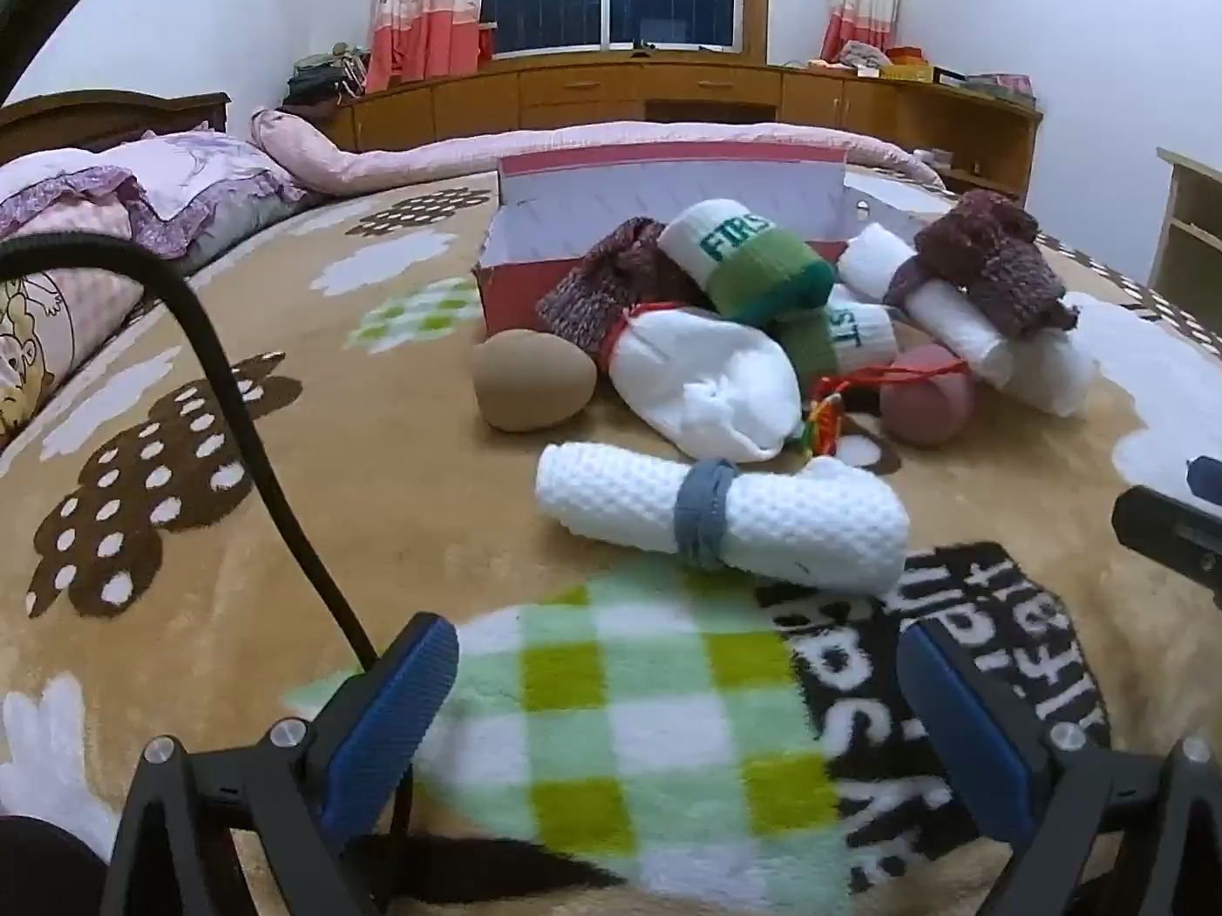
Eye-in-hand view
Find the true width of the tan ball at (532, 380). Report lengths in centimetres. Around 4.8 cm, I'd say.
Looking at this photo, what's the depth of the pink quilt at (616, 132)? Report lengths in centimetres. 100.4 cm.
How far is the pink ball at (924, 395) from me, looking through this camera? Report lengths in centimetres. The camera is 18.7 cm from the pink ball at (924, 395).
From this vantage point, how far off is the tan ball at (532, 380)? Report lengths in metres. Maybe 0.192 m.
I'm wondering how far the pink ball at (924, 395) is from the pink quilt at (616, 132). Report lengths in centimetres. My estimate is 110.1 cm.
